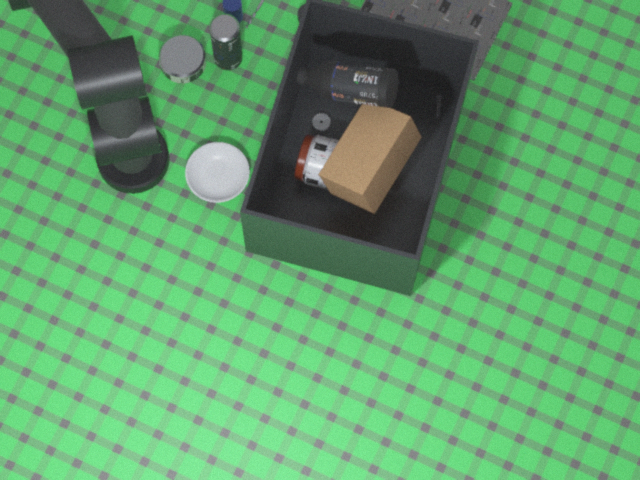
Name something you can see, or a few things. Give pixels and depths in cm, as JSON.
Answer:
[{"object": "can", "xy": [226, 41], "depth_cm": 265.4}, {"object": "gear", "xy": [320, 125], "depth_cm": 273.3}]

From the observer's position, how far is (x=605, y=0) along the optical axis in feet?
9.260

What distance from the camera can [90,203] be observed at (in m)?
2.701

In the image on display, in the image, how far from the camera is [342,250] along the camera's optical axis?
8.226 ft

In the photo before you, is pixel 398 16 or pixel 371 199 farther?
pixel 398 16

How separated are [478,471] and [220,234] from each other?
0.608 meters

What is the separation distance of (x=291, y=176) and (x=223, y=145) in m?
0.133

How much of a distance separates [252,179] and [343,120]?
32.7 centimetres

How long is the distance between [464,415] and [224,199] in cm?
56.2

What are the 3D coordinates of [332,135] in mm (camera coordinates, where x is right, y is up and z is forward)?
(22, 188, 2738)

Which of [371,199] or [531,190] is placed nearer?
[371,199]

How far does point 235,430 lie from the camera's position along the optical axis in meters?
2.581

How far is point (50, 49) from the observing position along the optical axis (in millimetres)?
2789

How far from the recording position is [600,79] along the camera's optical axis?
9.105 feet

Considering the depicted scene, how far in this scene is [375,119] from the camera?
2.560 metres

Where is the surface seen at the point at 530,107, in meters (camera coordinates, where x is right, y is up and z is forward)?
(0.381, 0.240, 2.758)

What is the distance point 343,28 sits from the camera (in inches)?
104.01
